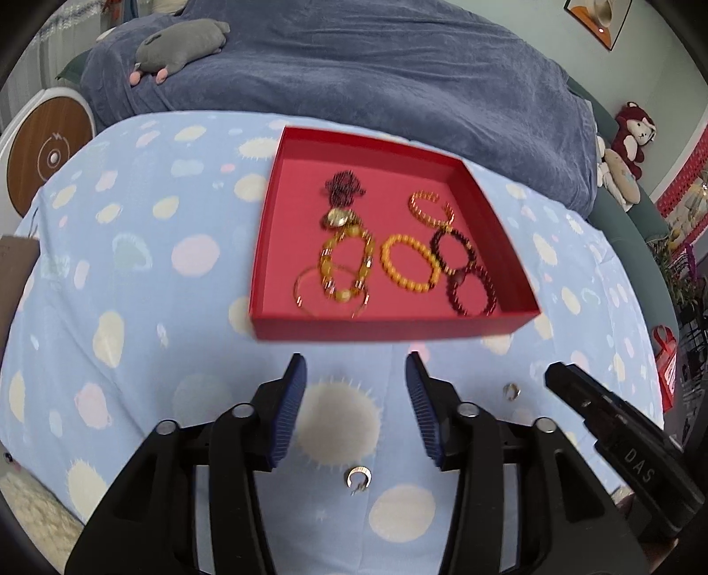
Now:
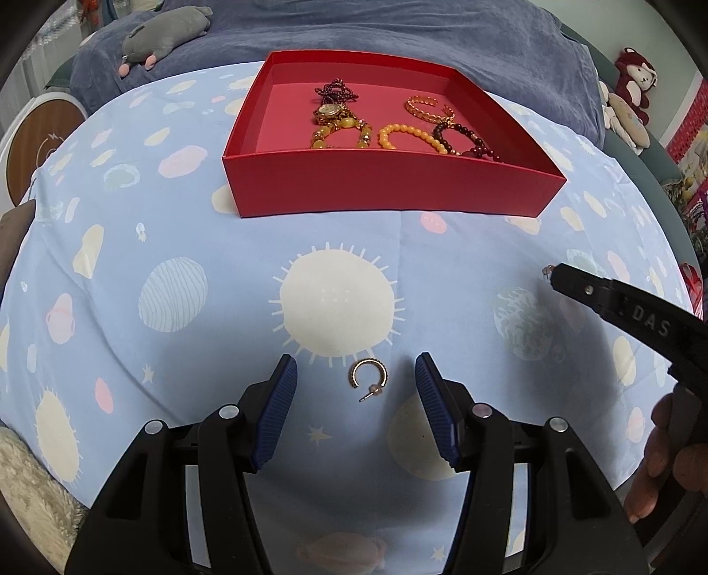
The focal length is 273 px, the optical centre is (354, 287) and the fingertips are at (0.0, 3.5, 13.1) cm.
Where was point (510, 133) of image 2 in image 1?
[501, 249]
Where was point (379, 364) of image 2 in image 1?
[366, 471]
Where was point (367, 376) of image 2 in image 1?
[357, 478]
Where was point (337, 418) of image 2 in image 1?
[335, 505]
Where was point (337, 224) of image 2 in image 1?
[340, 358]
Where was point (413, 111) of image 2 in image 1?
[415, 212]
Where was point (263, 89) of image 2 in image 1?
[279, 187]
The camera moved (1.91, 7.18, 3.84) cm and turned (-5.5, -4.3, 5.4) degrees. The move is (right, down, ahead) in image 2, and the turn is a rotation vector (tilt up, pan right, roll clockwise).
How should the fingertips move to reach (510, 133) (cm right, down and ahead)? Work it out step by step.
In image 1: (501, 249)
Lens distortion: too large to triangulate
Depth: about 20.5 cm
Right of the camera: about 15.3 cm
Down from the camera: about -15.1 cm
From the fingertips = (right, down, depth) - fingertips = (15.3, -15.1, 20.5) - (0.0, 3.5, 13.1) = (15.3, -18.6, 7.4) cm
Between the fingers? no
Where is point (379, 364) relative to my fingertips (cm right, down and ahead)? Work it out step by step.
In image 1: (366, 471)
Lens distortion: too large to triangulate
Depth: about 12.8 cm
Right of the camera = (x - centre x) * depth / focal length = (379 - 354) * 12.8 / 273 = 1.2 cm
Down from the camera = (y - centre y) * depth / focal length = (364 - 287) * 12.8 / 273 = 3.6 cm
From the fingertips = (right, down, depth) - fingertips = (1.2, 3.6, 12.8) - (0.0, 3.5, 13.1) = (1.2, 0.1, -0.3) cm
Between the fingers? yes
